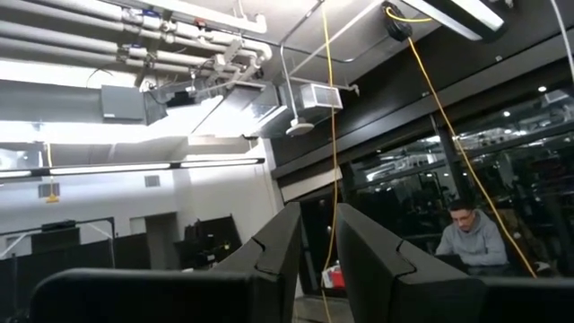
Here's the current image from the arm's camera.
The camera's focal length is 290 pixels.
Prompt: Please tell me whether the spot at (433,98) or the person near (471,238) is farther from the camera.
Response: It would be the spot at (433,98).

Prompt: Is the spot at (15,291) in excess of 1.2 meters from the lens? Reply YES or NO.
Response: YES.

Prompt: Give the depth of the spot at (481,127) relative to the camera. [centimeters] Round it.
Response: It's 315 centimeters away.

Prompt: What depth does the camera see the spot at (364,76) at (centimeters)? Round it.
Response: Roughly 394 centimeters.

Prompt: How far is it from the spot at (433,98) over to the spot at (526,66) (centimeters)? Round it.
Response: They're about 85 centimeters apart.

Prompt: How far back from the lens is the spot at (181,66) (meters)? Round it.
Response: 2.62 meters.

